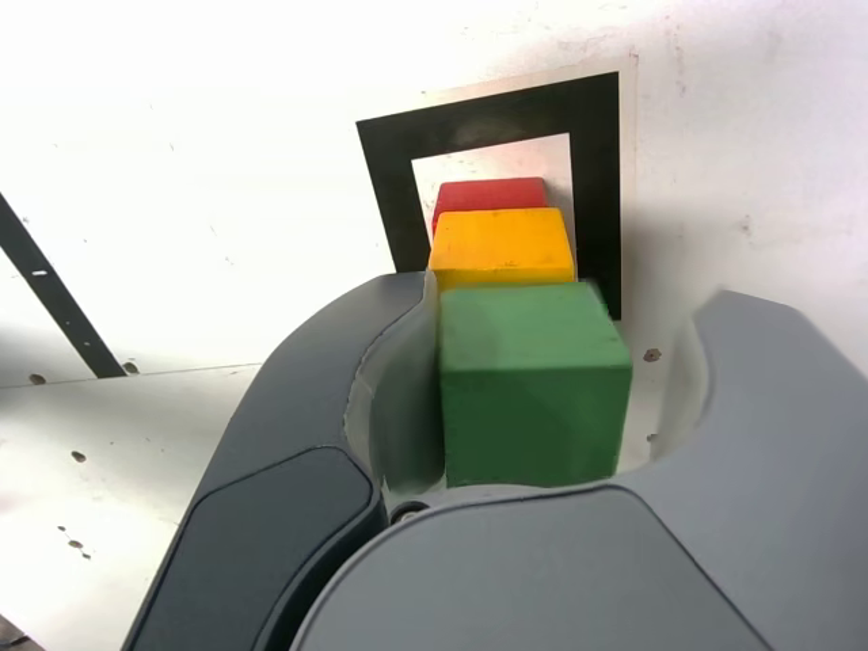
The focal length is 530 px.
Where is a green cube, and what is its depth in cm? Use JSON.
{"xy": [535, 358], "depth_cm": 11.3}
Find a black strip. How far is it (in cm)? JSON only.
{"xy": [98, 351], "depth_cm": 28.9}
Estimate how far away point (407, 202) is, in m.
0.220
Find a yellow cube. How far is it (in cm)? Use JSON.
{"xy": [483, 247], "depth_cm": 15.3}
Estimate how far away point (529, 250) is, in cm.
15.0
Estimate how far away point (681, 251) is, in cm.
22.0
